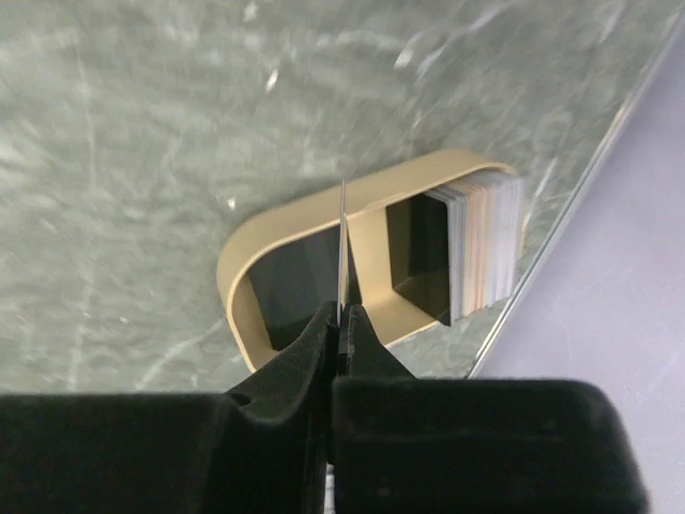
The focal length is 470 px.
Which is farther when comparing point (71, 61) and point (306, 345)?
point (71, 61)

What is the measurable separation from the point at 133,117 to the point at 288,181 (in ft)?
0.272

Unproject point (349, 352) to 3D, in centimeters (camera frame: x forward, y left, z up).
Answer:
(10.3, -0.2, -2.1)

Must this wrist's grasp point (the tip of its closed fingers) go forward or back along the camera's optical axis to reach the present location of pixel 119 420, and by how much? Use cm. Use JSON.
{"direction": "back", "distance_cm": 11.5}

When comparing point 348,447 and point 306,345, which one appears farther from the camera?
point 306,345

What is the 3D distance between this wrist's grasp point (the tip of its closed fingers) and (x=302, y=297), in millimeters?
150

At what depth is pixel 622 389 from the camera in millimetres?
364

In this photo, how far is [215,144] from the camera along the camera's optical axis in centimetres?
23.6

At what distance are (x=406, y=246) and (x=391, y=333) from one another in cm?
5.6

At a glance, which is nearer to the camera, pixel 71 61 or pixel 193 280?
pixel 71 61

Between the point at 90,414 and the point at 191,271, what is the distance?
0.779 feet

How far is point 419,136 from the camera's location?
28.2cm

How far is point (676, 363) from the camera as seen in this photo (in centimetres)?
33.5

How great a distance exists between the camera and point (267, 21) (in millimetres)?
218

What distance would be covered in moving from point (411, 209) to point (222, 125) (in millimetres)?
118

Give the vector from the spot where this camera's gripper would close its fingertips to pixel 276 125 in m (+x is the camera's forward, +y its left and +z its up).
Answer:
(0.094, 0.035, 0.086)

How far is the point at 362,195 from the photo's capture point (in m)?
0.256

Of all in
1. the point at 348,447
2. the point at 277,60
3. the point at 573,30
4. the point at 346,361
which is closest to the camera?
the point at 348,447

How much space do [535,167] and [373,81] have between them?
0.153 m

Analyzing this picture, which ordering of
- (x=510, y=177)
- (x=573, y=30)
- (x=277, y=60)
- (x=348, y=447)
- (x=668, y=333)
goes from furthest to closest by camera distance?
(x=668, y=333)
(x=573, y=30)
(x=510, y=177)
(x=277, y=60)
(x=348, y=447)

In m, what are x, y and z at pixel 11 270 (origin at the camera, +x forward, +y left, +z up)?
(0.225, 0.157, -0.006)

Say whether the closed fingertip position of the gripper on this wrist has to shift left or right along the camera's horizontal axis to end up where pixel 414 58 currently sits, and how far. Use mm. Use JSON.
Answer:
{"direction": "right", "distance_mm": 40}

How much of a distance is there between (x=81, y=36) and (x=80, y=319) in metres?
0.140

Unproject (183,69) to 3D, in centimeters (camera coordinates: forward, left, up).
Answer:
(21.4, 7.2, 8.6)

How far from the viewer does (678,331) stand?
338 mm

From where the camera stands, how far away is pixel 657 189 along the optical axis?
365 mm

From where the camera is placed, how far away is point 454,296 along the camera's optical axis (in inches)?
10.93
